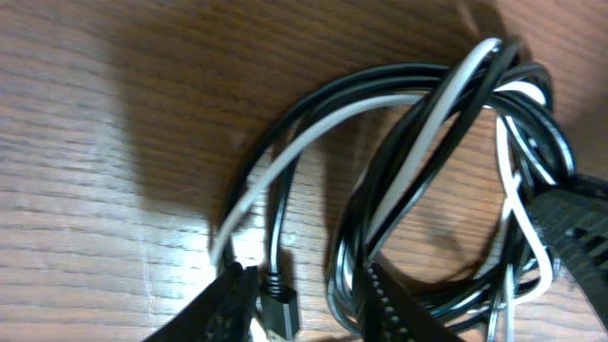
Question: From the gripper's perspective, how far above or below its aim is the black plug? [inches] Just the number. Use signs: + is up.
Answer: -0.7

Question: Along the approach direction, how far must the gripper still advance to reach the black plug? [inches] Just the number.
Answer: 0.4

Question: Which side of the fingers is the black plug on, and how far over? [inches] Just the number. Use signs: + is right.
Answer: -0.3

